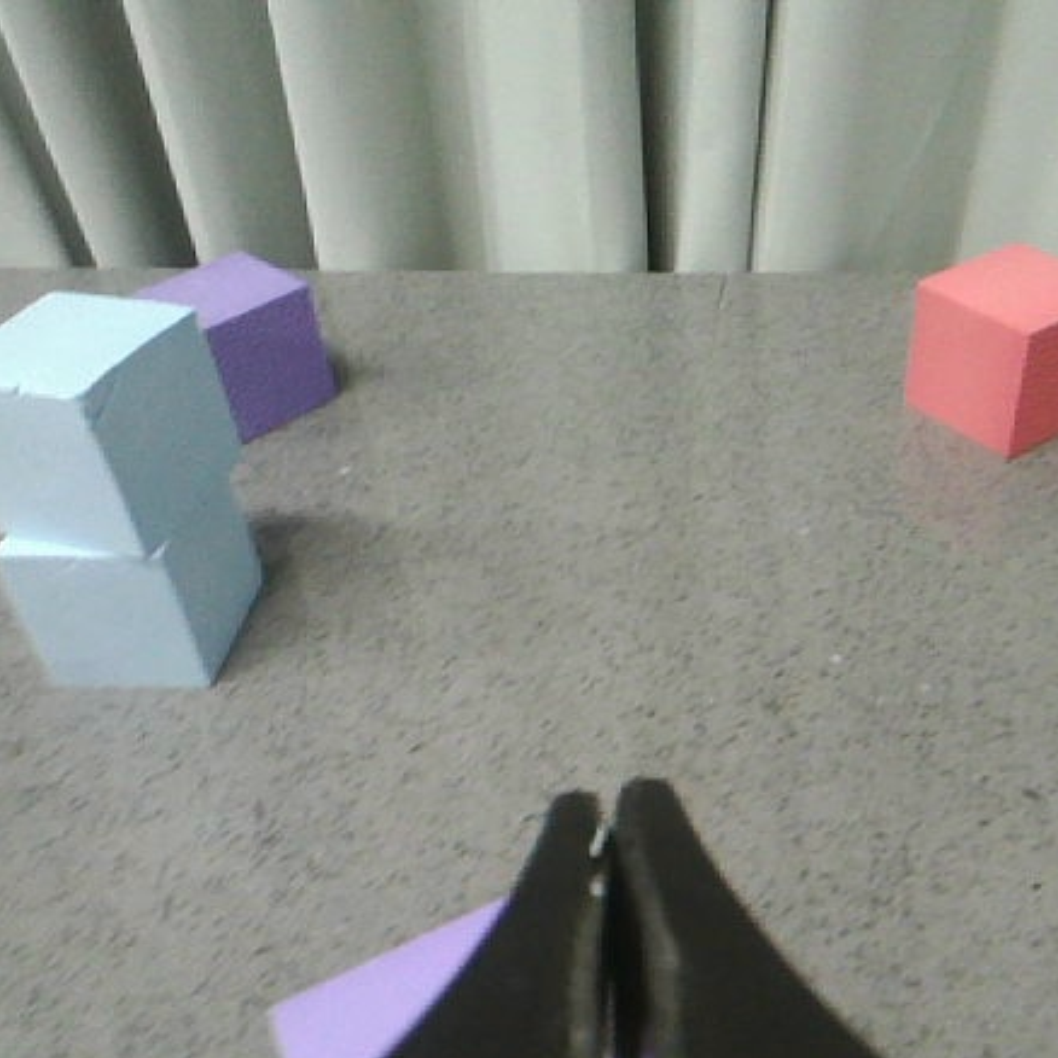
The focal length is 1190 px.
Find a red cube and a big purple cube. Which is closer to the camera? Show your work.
Red cube: at (1015, 332), depth ≈ 47.1 cm
Big purple cube: at (254, 307), depth ≈ 53.1 cm
Depths: 47.1 < 53.1
Closer to the camera: red cube
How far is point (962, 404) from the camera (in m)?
0.512
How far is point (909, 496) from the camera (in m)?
0.488
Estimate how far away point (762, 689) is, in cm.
40.9
